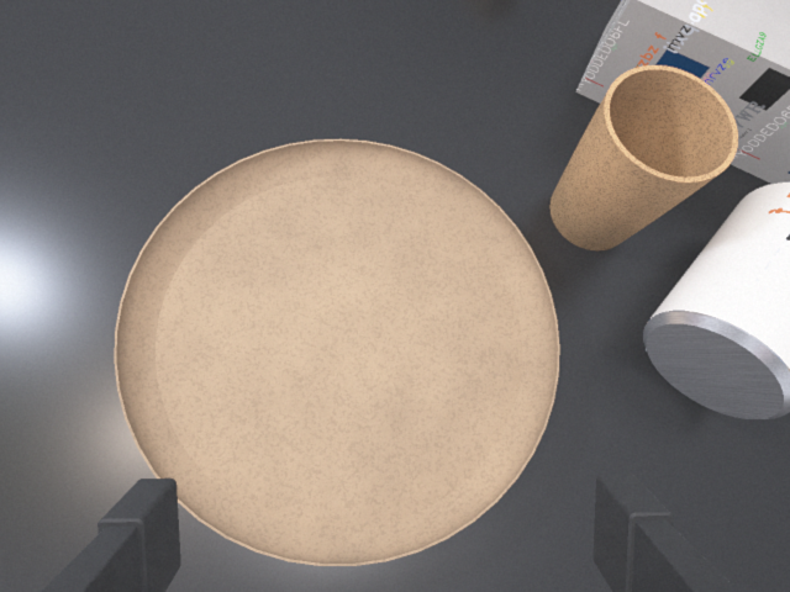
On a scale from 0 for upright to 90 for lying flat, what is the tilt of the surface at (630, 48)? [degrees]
0

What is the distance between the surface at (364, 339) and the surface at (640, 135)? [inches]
7

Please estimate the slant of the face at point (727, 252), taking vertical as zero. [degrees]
30

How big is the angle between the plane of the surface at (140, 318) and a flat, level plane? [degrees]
37

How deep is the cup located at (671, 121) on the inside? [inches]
3

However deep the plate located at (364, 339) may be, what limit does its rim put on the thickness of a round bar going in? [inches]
9

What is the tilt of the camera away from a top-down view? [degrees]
21

